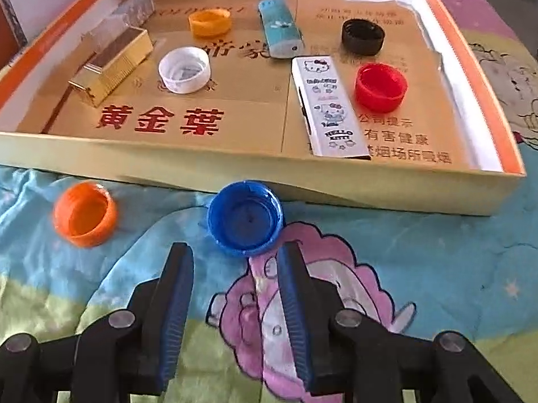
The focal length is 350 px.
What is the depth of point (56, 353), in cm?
6.7
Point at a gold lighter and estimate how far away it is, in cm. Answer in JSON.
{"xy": [117, 70], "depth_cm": 20.9}
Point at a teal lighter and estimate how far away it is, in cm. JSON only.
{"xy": [279, 30], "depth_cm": 21.4}
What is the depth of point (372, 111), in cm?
18.5
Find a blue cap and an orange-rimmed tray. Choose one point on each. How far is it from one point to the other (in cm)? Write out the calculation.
Blue cap: at (245, 218), depth ≈ 14.6 cm
Orange-rimmed tray: at (242, 169), depth ≈ 14.1 cm
Offset in the image plane ≈ 2.1 cm
Depth offset = 14.6 - 14.1 = 0.5 cm
Straight-line distance = sqrt(offset in the image plane^2 + depth offset^2) = sqrt(2.1^2 + 0.5^2) = 2.2 cm
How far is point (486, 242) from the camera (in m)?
0.131
